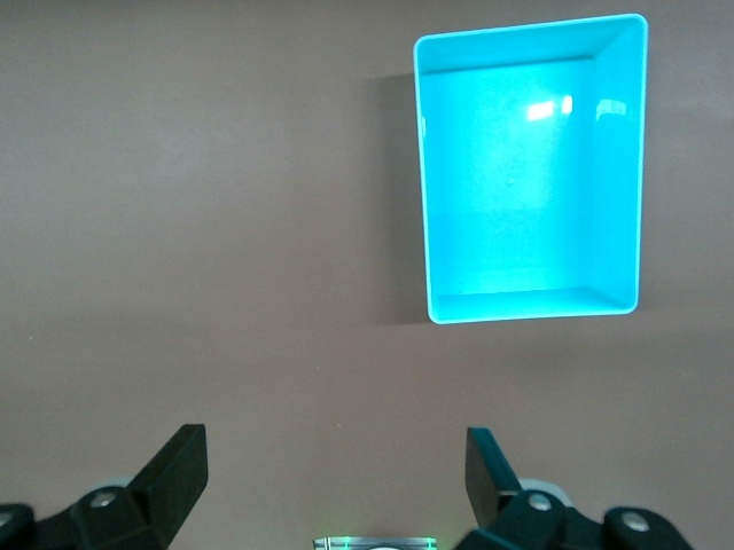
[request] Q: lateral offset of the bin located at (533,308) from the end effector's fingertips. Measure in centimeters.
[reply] right 21.1
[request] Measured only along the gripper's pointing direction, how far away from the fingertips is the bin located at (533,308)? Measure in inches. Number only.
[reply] 14.4
